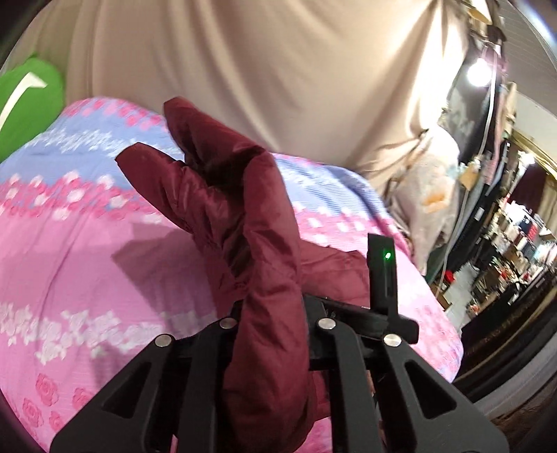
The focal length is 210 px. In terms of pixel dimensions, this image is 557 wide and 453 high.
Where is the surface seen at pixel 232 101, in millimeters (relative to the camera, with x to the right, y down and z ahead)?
(-133, -370, 544)

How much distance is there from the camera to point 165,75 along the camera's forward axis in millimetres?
418

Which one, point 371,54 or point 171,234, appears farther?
point 371,54

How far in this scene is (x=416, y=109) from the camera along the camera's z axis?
67.8cm

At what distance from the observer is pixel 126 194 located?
362 millimetres

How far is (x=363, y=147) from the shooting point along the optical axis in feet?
2.59

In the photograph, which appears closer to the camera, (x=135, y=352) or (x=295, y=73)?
(x=135, y=352)

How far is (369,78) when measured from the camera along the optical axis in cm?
57.8

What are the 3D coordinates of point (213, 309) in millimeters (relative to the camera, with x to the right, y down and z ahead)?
(-91, 116, 281)

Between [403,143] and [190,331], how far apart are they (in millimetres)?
1007

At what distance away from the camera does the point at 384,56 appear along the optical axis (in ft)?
1.69

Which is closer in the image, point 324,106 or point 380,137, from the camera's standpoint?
point 324,106

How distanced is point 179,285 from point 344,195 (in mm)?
630

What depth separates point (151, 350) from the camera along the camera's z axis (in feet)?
0.19

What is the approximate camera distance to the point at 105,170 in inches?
14.14

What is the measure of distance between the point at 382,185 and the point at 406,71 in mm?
520

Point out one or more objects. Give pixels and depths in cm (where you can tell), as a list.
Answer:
- wide beige cloth backdrop (265,70): 48.5 cm
- bright lamp (479,73)

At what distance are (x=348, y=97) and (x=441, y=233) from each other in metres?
0.71
